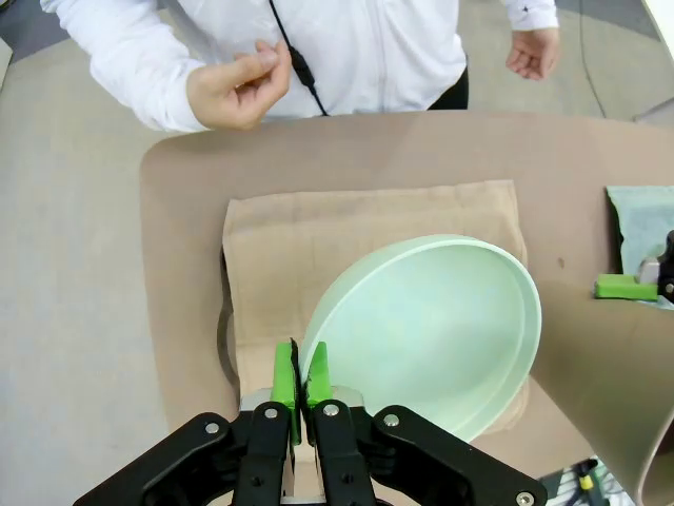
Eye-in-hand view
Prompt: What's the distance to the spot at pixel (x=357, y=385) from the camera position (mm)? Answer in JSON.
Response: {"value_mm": 177}

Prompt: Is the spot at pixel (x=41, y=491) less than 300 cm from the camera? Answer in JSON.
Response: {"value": true}

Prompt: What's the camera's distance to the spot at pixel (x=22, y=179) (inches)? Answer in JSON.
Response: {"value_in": 53.4}

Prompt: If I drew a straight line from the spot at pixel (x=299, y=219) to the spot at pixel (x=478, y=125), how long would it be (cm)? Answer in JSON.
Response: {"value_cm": 30.0}

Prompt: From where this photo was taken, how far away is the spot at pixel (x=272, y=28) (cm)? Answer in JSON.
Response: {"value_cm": 36.4}

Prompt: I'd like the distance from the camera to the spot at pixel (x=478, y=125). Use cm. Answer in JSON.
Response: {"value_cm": 51.7}

